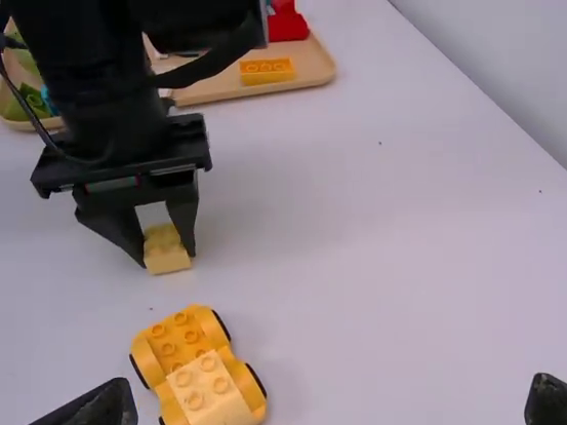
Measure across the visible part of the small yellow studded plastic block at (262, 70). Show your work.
Actual size ≈ 6.3 cm
Edges: (240, 73), (293, 68)
Apparent size = √((293 − 240)² + (73 − 68)²) = 53 px
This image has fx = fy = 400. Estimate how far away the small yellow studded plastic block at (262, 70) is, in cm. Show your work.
Distance from the camera = focal length × actual size ÷ apparent size = 400 × 6.3 ÷ 53 = 47.5 cm
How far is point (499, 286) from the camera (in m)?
0.34
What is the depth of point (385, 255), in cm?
34.9
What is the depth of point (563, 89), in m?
0.45
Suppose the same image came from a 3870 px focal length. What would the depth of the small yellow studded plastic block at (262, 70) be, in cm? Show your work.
Distance from the camera = focal length × actual size ÷ apparent size = 3870 × 6.3 ÷ 53 = 460.0 cm
